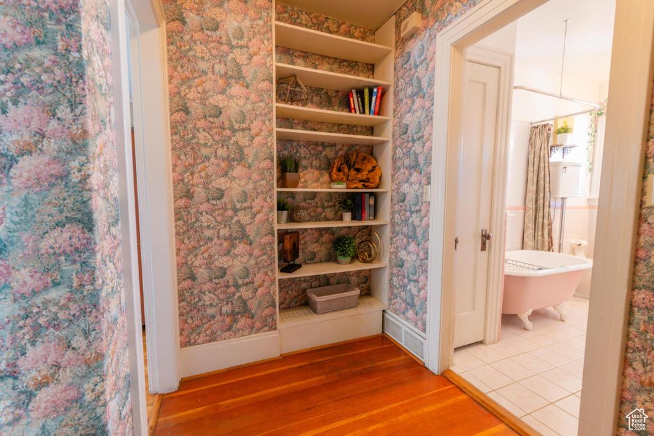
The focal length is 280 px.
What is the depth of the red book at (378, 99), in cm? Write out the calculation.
Edges: (380, 86), (376, 115)
Physical size ≈ 25.9 cm
Apparent size = √((380 - 376)² + (115 - 86)²) = 29 px
Depth = focal length × physical size / apparent size = 280 × 25.9 / 29 = 250.1 cm
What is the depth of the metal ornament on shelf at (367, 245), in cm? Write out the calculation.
Edges: (369, 227), (369, 263)
Physical size ≈ 33.3 cm
Apparent size = 263 - 227 = 36 px
Depth = focal length × physical size / apparent size = 280 × 33.3 / 36 = 259.0 cm
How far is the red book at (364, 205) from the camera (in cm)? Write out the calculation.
Edges: (364, 193), (364, 220)
Physical size ≈ 24.7 cm
Apparent size = 220 - 193 = 27 px
Depth = focal length × physical size / apparent size = 280 × 24.7 / 27 = 256.1 cm
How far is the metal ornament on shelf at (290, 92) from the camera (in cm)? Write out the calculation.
Edges: (275, 92), (307, 92)
Physical size ≈ 25.6 cm
Apparent size = 307 - 275 = 32 px
Depth = focal length × physical size / apparent size = 280 × 25.6 / 32 = 224.0 cm
